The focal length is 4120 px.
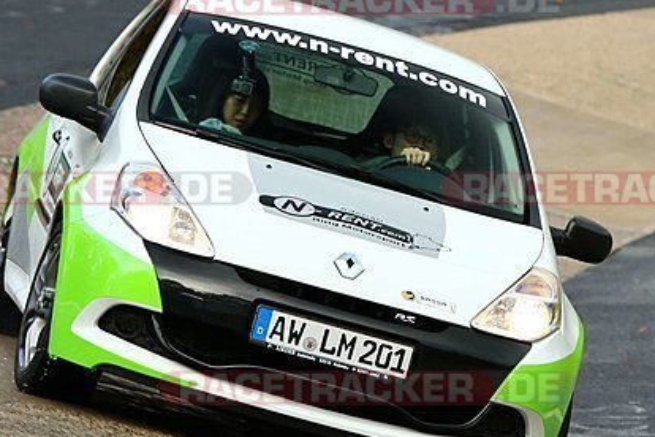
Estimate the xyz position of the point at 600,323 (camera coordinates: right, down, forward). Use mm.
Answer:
(1568, 605, 23658)

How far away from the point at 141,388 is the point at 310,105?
2588 millimetres

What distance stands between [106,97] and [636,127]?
50.4ft

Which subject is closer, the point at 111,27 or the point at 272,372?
the point at 272,372

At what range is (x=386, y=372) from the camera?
13.8 m

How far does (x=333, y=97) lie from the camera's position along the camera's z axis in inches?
651

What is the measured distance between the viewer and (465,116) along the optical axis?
16.7m

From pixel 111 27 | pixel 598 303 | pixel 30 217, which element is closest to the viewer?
pixel 30 217

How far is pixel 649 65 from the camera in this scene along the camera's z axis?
115ft

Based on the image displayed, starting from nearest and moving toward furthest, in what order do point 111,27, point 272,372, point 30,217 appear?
point 272,372 → point 30,217 → point 111,27

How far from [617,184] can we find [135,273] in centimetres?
1554

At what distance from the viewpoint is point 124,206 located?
14.3 metres

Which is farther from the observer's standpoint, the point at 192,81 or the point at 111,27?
the point at 111,27

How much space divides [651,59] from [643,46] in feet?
2.20

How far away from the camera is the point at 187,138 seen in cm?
1529

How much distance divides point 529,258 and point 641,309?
948 cm

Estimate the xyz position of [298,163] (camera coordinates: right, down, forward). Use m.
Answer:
(-0.11, -0.20, 15.31)

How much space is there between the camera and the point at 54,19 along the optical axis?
33.3 m

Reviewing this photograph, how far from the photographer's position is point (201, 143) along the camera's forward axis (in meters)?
15.3

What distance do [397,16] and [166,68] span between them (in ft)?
69.2

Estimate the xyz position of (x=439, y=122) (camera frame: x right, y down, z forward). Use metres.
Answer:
(0.45, -0.38, 16.45)

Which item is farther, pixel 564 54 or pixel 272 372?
pixel 564 54

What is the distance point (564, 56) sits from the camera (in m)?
35.0
